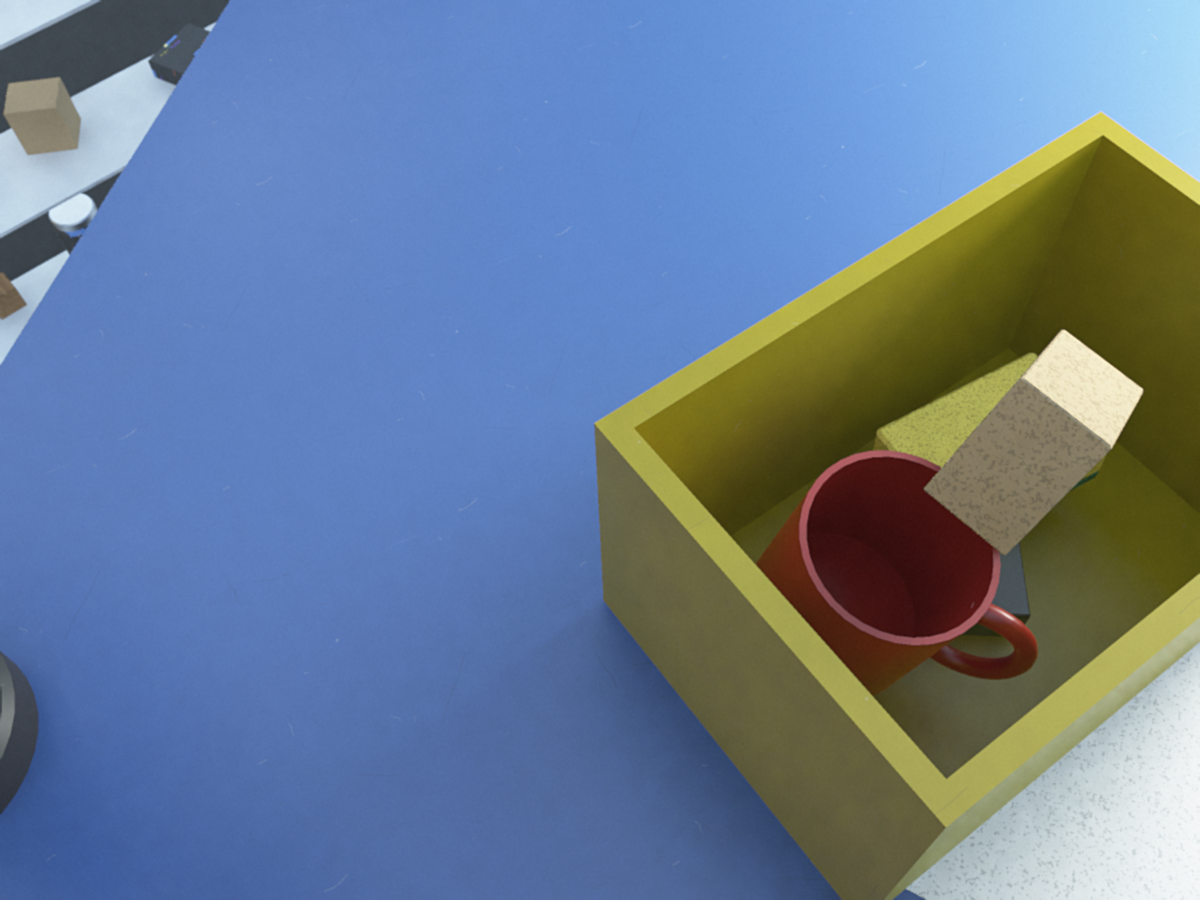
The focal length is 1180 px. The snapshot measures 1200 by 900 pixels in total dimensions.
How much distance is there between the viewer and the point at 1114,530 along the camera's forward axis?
0.635 m

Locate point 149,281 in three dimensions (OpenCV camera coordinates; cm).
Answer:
(-28.6, -10.7, 75.0)

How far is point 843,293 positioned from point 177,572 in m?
0.382

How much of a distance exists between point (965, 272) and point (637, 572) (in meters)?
0.218

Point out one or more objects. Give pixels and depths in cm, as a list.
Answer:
- box (1036,442): 46.2 cm

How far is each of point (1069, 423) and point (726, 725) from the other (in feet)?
0.684

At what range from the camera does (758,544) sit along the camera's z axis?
63.6 cm

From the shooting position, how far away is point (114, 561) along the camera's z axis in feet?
2.113

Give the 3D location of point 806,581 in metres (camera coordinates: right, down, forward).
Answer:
(0.085, 0.054, 0.489)

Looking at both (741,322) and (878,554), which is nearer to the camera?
(878,554)

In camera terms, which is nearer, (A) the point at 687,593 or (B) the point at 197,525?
(A) the point at 687,593

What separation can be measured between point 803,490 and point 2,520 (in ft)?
1.463

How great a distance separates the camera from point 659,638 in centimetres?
57.0

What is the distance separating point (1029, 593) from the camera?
61.7 centimetres

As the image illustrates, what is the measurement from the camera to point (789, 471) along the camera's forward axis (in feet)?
2.046

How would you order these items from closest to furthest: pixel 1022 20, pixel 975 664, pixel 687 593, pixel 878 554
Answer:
pixel 687 593
pixel 975 664
pixel 878 554
pixel 1022 20

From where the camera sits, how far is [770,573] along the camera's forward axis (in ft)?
1.742

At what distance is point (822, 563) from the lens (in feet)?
1.916
